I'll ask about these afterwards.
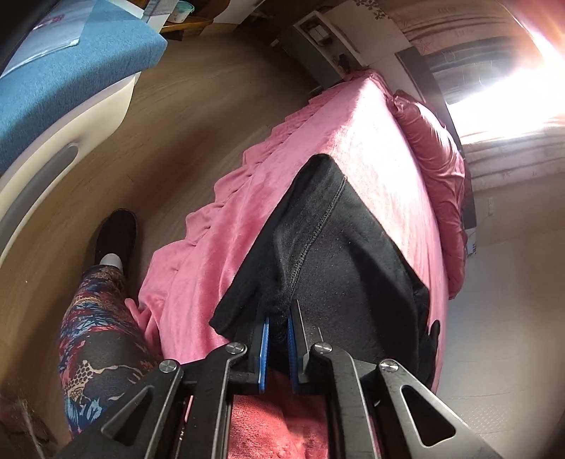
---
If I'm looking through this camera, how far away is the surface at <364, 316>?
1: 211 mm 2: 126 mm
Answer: 1: 211 mm
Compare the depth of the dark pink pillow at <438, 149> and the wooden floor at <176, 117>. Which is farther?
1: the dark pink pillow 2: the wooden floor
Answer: 1: the dark pink pillow
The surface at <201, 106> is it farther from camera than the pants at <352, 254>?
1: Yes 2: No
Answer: 1: Yes
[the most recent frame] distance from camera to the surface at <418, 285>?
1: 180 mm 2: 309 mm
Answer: 2: 309 mm
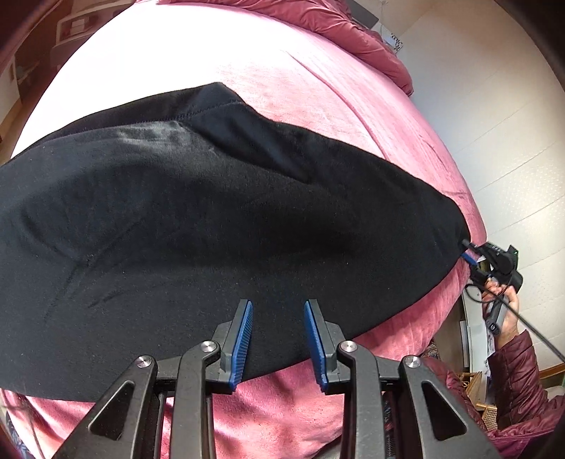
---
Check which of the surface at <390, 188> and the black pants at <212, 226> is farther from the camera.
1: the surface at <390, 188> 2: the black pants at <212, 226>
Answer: 1: the surface at <390, 188>
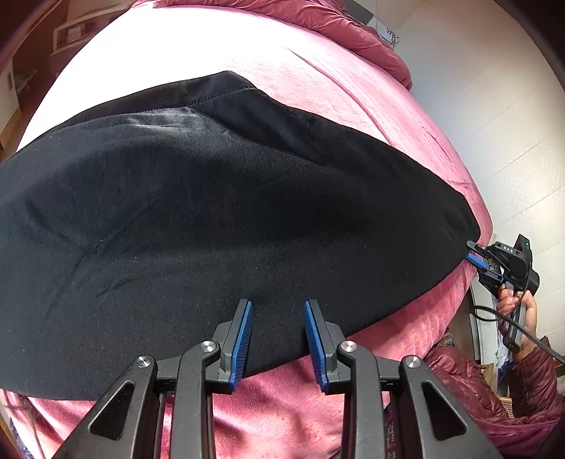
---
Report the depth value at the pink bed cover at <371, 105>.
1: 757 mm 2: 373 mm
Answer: 2: 373 mm
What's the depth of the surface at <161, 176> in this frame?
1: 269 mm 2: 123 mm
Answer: 2: 123 mm
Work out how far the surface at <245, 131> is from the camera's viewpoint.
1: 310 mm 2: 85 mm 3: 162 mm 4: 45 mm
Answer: 3: 162 mm
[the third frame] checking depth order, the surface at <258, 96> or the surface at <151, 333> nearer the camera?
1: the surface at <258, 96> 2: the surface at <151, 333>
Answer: 2: the surface at <151, 333>
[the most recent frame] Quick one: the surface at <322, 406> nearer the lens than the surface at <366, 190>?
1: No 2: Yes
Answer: 2: Yes
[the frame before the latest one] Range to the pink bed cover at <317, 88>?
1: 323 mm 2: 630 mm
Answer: 1: 323 mm
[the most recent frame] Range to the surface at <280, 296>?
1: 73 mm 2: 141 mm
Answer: 2: 141 mm
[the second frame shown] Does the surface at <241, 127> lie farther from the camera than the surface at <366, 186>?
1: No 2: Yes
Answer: 1: No
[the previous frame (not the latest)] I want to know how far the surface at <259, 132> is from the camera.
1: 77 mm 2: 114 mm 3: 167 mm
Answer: 3: 167 mm
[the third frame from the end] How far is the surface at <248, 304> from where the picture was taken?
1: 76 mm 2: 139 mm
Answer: 2: 139 mm
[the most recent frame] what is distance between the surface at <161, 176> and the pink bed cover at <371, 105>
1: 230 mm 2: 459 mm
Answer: 2: 459 mm
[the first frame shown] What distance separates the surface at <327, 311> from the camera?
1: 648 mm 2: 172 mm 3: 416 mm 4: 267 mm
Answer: 2: 172 mm
